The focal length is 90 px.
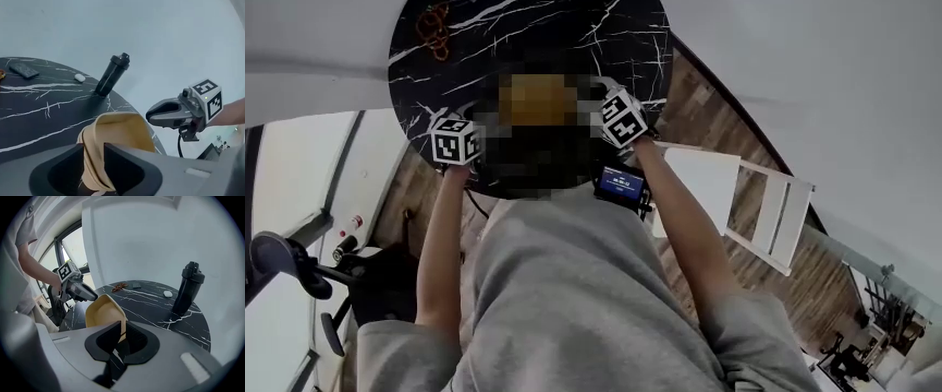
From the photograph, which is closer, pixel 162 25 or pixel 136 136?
pixel 136 136

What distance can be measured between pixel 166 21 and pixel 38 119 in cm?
97.4

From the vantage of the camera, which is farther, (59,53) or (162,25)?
(162,25)

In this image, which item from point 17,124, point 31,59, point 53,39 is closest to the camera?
point 17,124

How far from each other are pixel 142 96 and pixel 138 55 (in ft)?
1.137

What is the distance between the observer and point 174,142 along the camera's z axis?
959 mm

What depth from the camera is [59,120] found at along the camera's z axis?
0.185 meters

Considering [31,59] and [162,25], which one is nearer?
[31,59]

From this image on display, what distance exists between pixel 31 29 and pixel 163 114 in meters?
0.605

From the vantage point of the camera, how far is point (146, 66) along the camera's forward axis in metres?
0.770

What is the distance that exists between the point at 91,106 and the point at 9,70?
31.9cm

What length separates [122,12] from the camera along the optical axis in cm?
58.2

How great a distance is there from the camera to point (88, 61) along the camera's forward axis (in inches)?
27.83

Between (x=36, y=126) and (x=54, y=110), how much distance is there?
0.219ft

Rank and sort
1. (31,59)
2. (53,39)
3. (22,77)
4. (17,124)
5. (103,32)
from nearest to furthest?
(17,124) < (22,77) < (31,59) < (53,39) < (103,32)

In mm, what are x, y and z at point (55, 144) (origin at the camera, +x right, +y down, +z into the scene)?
(-120, 90, 138)

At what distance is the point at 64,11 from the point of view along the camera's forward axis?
1.240ft

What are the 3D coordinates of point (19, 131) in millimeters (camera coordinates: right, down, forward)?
(-176, 63, 98)

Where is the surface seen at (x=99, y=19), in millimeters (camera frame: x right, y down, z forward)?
(-133, -599, 585)

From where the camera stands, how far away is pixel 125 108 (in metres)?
0.498

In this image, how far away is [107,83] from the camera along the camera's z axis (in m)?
0.427

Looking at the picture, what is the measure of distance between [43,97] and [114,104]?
31.0cm

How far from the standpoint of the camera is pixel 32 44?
29.4 centimetres
